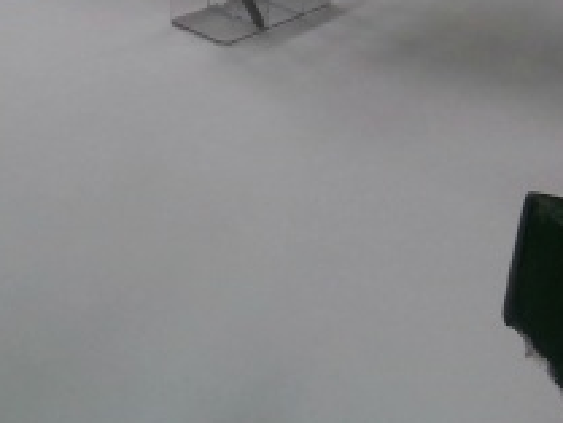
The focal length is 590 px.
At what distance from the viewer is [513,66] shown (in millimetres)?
408

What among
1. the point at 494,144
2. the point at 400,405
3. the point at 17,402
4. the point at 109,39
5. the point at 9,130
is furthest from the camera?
the point at 109,39

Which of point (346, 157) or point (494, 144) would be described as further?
point (494, 144)

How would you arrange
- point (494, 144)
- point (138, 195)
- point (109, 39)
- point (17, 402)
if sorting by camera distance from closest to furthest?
point (17, 402) → point (138, 195) → point (494, 144) → point (109, 39)

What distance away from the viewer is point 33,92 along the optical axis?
1.045 feet

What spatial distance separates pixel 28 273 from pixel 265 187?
11.4 centimetres

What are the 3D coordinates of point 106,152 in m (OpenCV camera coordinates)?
(-0.088, -0.030, 0.282)

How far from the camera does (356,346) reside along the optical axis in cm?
21.3

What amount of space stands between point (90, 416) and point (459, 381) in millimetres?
121

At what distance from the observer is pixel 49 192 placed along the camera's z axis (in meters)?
0.253

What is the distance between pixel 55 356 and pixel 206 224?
86mm

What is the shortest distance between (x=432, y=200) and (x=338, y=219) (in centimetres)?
4.9

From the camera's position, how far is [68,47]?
368mm

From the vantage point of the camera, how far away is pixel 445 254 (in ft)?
0.843

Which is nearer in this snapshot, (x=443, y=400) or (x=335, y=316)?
(x=443, y=400)

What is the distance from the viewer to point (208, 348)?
7.95 inches

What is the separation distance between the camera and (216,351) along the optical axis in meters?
0.202

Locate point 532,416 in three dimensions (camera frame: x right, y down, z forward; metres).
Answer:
(0.077, 0.064, 0.203)

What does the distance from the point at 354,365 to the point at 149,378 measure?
0.069m

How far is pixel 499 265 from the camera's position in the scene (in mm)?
256

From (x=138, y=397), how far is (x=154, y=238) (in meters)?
0.074

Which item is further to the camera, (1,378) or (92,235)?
(92,235)

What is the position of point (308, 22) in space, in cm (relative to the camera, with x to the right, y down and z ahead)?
(1.9, -14.0, 43.6)
